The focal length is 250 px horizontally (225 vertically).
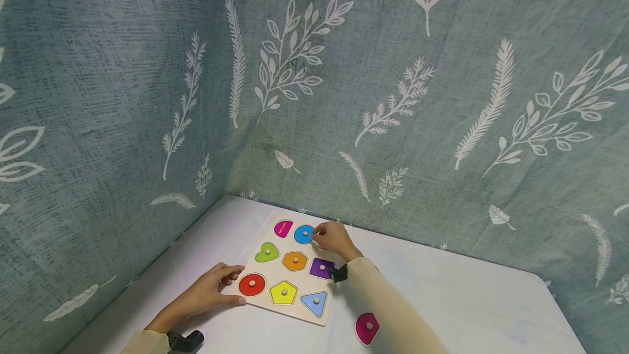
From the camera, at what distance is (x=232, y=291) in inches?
21.46

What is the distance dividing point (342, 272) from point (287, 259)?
154mm

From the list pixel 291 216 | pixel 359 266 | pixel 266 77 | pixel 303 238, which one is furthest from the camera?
pixel 291 216

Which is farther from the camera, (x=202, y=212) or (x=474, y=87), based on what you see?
(x=202, y=212)

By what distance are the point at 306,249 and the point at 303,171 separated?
24.9cm

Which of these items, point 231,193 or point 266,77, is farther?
point 231,193

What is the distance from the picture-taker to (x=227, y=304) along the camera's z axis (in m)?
0.511

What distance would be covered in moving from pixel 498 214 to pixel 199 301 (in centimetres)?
75.0

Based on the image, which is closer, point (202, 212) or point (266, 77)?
point (266, 77)

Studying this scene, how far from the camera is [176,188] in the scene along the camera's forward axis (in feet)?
1.620

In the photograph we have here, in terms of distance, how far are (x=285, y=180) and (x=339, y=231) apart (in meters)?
0.270

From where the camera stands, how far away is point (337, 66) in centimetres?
60.1

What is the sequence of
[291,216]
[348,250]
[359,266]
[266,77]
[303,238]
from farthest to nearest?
[291,216] → [303,238] → [266,77] → [348,250] → [359,266]

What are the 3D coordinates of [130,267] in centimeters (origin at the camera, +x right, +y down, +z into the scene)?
(-33.2, 18.2, 45.4)

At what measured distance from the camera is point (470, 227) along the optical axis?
69.5 cm

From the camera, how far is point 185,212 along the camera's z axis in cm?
58.3

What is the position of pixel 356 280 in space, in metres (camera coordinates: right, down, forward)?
(0.085, 0.230, 0.491)

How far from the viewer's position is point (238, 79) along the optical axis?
0.584 metres

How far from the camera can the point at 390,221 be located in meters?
0.746

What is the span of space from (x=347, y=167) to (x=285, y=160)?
19.2 centimetres

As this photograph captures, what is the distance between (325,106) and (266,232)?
418 mm

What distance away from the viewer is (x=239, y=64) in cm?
56.8

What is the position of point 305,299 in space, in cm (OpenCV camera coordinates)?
(-2.0, 30.2, 55.0)
